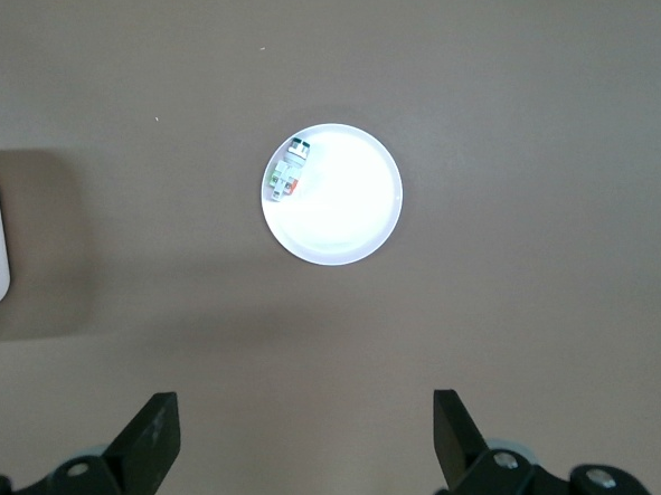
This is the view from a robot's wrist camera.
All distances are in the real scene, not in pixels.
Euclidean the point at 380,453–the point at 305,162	42.5 cm
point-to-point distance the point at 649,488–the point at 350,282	53.7 cm
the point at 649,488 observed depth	63.0 cm
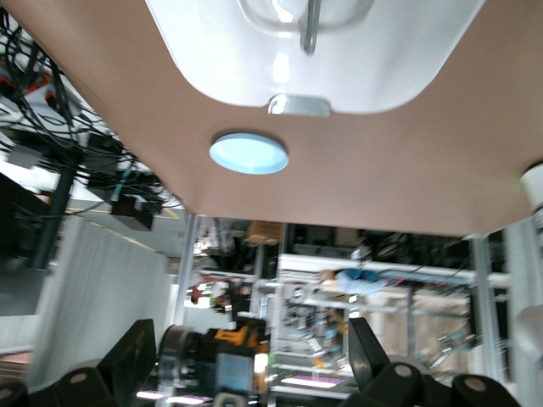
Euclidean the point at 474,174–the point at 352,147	32.7 cm
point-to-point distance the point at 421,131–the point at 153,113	53.5 cm
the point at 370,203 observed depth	106.5 cm
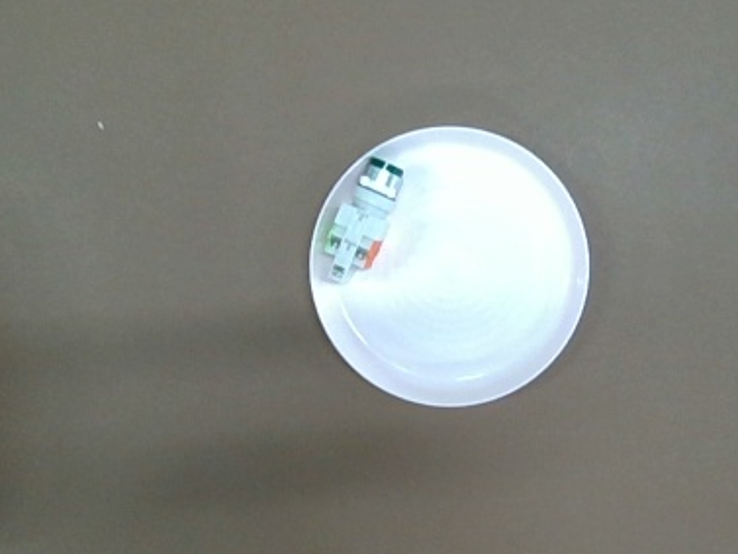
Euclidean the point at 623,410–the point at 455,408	11.7 cm
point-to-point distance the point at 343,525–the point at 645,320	25.7 cm
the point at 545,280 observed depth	50.3 cm
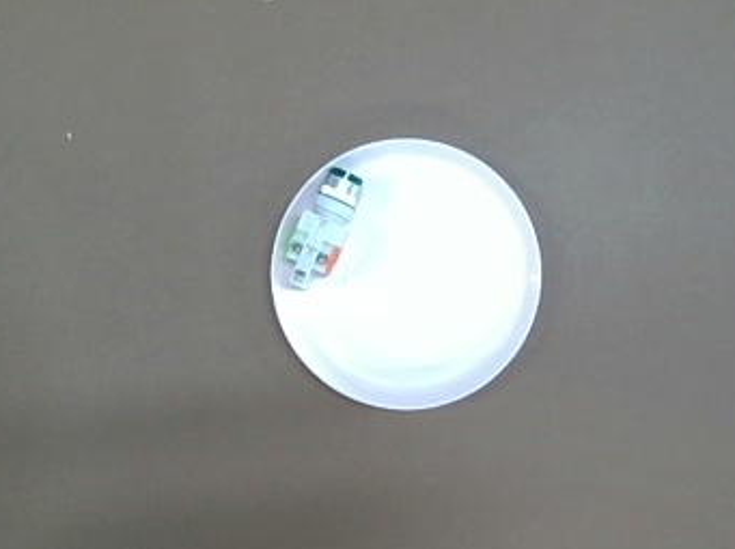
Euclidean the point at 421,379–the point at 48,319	26.6 cm
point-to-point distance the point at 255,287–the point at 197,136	11.1 cm
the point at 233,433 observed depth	59.4 cm
